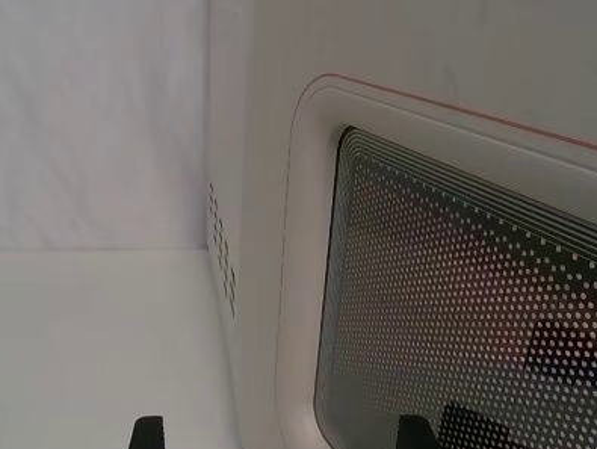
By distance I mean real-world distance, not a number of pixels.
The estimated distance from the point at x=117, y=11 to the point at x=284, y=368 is 0.35 meters.
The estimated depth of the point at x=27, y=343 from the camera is 0.40 meters.
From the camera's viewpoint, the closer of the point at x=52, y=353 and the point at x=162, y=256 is the point at x=52, y=353.
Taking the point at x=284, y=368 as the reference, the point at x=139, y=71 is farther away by 0.25 meters.
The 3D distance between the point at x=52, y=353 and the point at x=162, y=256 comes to 0.18 meters.
